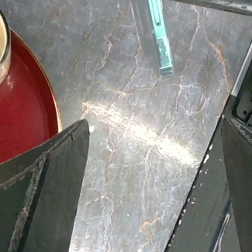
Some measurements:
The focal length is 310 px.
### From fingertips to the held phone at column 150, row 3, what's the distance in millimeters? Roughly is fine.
68

